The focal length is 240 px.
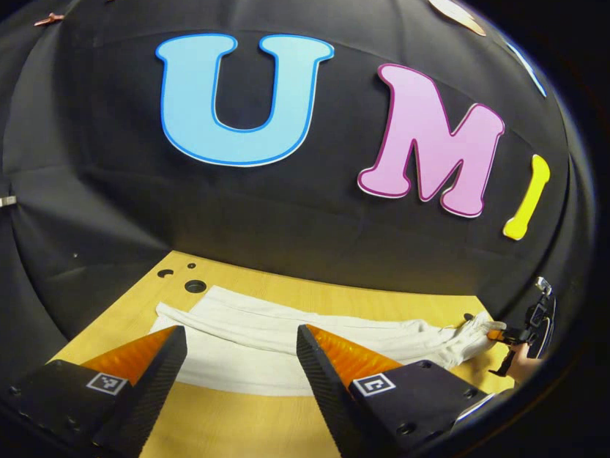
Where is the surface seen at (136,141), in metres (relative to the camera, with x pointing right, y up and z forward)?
(-0.357, 0.224, 0.382)

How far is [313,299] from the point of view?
597mm

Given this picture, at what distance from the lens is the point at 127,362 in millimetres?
73

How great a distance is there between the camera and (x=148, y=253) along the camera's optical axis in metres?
0.588

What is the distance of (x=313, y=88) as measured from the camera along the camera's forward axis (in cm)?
34.7

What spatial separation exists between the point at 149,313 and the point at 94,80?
2.117 ft

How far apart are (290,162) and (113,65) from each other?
18.96 inches

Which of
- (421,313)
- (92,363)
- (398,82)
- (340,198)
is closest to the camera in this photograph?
(92,363)

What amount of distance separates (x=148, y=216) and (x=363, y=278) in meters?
0.625

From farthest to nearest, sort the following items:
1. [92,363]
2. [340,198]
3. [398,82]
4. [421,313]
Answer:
[421,313] → [340,198] → [398,82] → [92,363]

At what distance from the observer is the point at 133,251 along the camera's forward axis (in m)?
0.559

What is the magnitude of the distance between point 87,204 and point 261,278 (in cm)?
55.7

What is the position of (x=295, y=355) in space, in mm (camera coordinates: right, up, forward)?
(-2, -282, 405)

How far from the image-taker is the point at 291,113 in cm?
37.1

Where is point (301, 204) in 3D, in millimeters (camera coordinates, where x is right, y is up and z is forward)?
(-7, 59, 488)

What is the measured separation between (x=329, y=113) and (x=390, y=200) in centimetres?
23.0

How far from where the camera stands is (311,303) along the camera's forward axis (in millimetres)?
583

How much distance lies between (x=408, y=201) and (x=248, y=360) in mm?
479

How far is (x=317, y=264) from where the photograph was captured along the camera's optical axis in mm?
604

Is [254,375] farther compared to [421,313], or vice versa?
[421,313]

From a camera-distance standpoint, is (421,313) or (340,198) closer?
(340,198)

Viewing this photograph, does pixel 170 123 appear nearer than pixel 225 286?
Yes

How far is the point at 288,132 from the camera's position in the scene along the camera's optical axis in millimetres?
390
